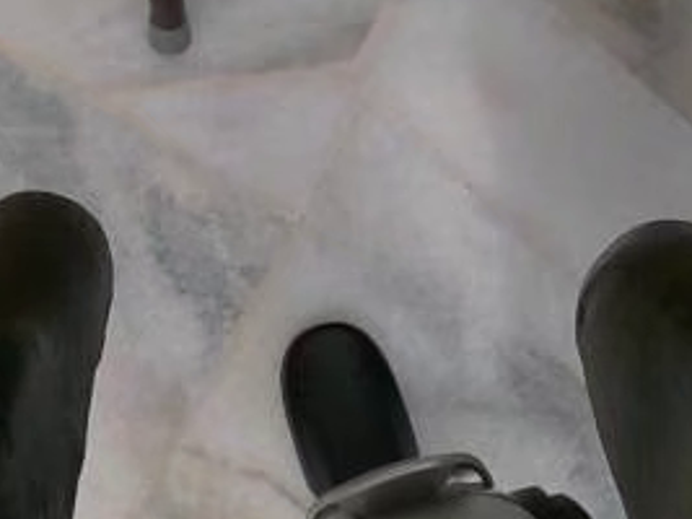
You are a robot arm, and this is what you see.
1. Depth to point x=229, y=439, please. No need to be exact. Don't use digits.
sixty-five centimetres
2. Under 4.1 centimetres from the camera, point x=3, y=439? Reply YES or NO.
NO
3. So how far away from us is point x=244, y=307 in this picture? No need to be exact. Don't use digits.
sixty-six centimetres
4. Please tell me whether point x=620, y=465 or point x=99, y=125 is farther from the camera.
point x=99, y=125
